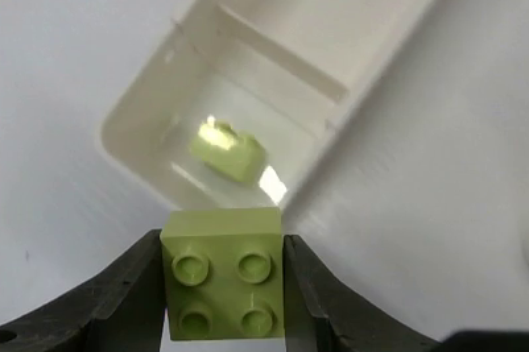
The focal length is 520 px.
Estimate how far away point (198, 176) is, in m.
0.298
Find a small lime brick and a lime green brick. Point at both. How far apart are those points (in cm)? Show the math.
Small lime brick: at (235, 154), depth ≈ 26.5 cm
Lime green brick: at (223, 255), depth ≈ 13.3 cm
Gap across the image ≈ 3.2 cm
Depth gap = 26.5 − 13.3 = 13.2 cm
Total distance = √(gap across the image² + depth gap²) = √(3.2² + 13.2²) = 13.6 cm
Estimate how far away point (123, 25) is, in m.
0.320
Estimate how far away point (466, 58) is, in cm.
28.2
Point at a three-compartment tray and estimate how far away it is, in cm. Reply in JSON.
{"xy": [296, 27], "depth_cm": 29.8}
